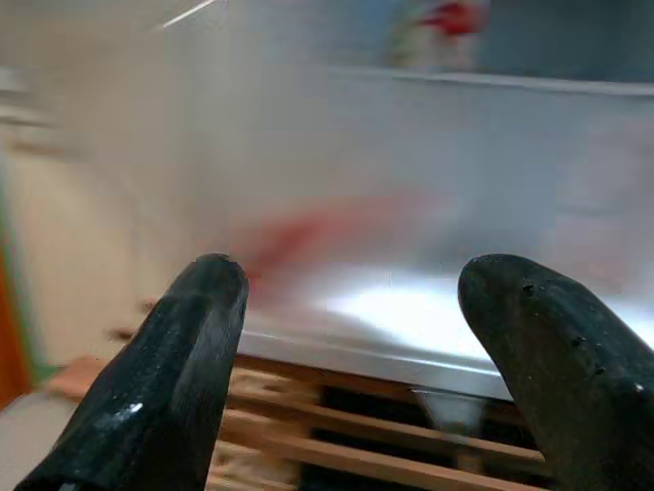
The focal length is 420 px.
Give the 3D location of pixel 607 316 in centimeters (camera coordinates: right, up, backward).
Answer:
(4.5, -1.2, -6.6)

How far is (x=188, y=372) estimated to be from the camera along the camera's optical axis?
62 millimetres

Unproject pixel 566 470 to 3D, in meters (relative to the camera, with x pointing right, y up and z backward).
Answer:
(0.041, -0.039, -0.070)

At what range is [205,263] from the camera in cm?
8.9

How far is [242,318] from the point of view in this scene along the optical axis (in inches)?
3.93

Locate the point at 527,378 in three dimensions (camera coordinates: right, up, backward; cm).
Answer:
(3.7, -2.5, -7.6)

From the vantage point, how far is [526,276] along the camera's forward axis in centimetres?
7.7

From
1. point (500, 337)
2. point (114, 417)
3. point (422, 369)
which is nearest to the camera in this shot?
point (114, 417)

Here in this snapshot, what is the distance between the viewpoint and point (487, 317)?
8.9 centimetres

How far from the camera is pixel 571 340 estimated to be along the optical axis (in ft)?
0.209

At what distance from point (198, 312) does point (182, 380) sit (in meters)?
0.013

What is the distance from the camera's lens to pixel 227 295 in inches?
3.25

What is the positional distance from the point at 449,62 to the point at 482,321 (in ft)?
1.040

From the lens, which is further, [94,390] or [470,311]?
[470,311]

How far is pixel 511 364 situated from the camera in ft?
0.269

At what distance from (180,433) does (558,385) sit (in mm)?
61

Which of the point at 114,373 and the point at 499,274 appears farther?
the point at 499,274

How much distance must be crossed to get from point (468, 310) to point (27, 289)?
0.990 metres

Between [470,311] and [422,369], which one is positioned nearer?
[470,311]

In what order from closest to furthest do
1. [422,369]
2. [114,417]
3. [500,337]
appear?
[114,417]
[500,337]
[422,369]

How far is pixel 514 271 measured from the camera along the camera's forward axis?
0.081m

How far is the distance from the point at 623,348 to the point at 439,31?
0.339 metres
